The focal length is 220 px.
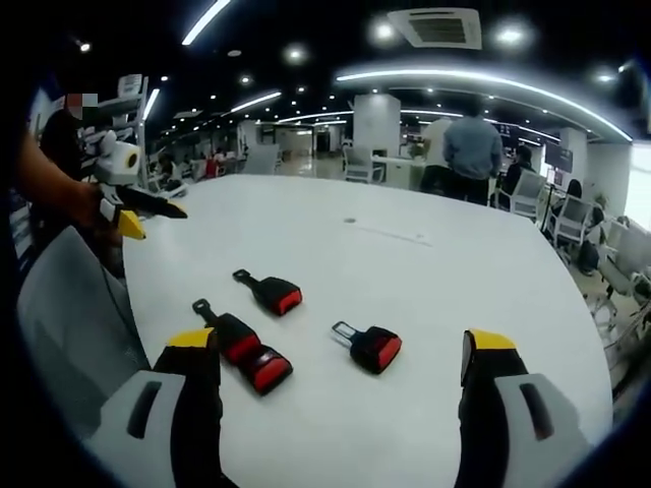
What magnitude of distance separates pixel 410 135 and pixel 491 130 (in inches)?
161.22

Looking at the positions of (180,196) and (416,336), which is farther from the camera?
(180,196)

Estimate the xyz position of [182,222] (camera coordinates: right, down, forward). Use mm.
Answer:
(-577, -65, 679)

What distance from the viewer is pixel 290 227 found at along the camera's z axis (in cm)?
61.2

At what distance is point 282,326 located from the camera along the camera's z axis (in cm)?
27.1

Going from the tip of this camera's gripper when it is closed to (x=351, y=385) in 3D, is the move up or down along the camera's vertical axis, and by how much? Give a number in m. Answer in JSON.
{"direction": "down", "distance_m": 0.095}

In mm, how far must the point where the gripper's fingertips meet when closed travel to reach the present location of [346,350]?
134

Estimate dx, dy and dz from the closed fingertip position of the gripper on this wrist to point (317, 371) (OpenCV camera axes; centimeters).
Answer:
(-2.0, 8.7, 8.2)

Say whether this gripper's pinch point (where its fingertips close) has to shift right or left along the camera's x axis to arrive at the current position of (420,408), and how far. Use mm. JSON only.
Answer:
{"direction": "right", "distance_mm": 85}

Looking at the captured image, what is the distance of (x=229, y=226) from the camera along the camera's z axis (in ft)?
2.043

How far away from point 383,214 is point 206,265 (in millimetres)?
569

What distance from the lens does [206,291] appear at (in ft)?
1.090

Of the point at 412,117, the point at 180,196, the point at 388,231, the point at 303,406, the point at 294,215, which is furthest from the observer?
the point at 412,117

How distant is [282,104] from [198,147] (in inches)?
108.69

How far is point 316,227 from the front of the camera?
612mm

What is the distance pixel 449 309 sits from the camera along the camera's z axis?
0.941 ft

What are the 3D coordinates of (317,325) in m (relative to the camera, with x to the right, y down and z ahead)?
(-0.020, 0.118, 0.274)

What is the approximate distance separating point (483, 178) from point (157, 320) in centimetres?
211.0

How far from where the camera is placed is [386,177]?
313.2cm

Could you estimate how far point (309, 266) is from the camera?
0.417 meters

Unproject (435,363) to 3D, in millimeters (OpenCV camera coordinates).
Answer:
(123, 149, 203)

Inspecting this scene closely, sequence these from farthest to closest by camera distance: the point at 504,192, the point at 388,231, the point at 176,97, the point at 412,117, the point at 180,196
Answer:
1. the point at 412,117
2. the point at 176,97
3. the point at 504,192
4. the point at 180,196
5. the point at 388,231

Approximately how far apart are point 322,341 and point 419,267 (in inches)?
9.94

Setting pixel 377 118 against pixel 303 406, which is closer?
pixel 303 406

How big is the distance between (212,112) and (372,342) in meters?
6.866

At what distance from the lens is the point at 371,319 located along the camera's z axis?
0.283 m

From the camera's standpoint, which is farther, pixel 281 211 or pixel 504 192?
pixel 504 192
